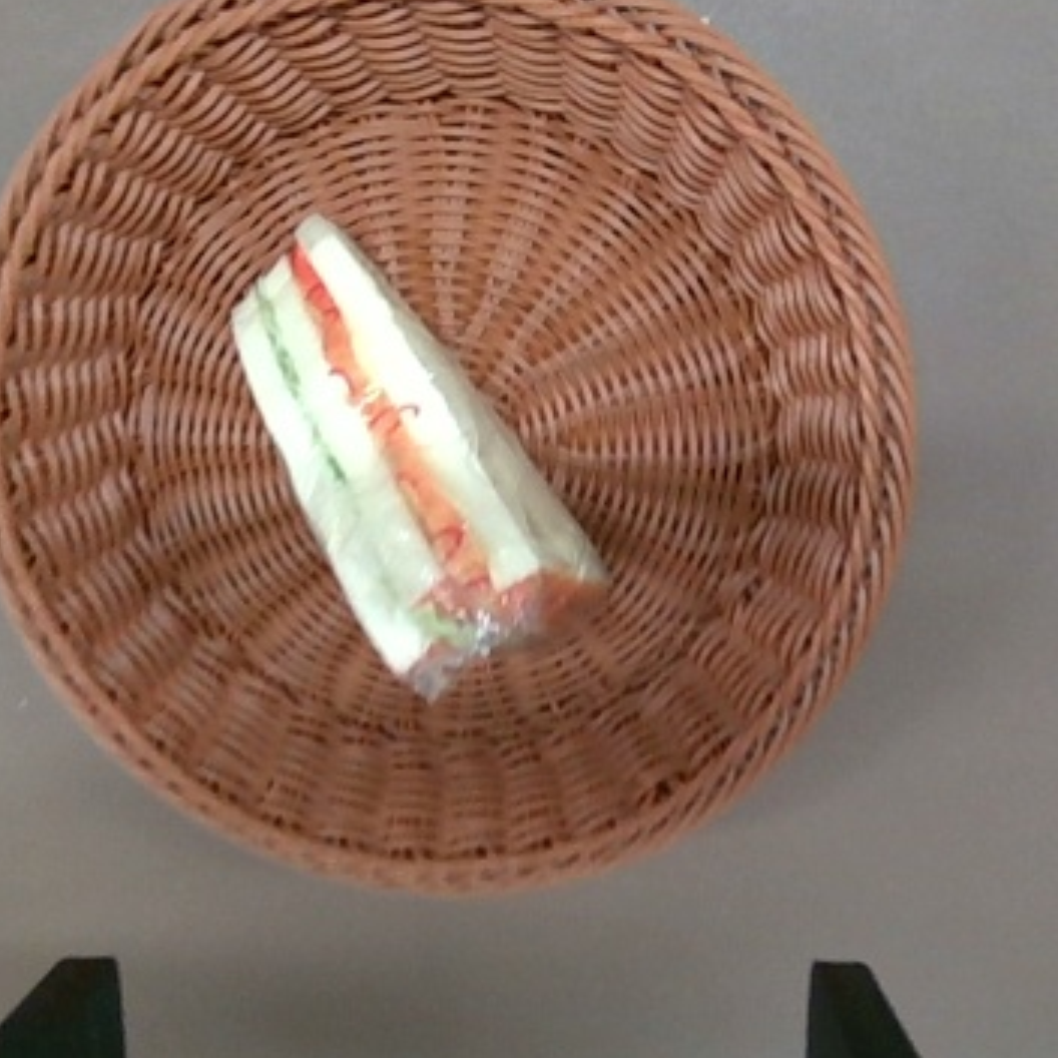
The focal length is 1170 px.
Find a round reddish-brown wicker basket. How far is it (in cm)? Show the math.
Pixel: (795, 290)
Edge pixels: (95, 69), (779, 754)
Size in the image = √((779 − 95)² + (754 − 69)²) = 968 px
Physical size ≈ 28.8 cm
Distance from the camera = focal length × physical size / size in the image = 1170 × 28.8 / 968 = 34.8 cm
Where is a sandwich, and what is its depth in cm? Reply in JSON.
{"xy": [404, 455], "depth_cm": 30.9}
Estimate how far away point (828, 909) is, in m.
0.459
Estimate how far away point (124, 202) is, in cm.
35.5
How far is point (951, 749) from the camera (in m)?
0.438
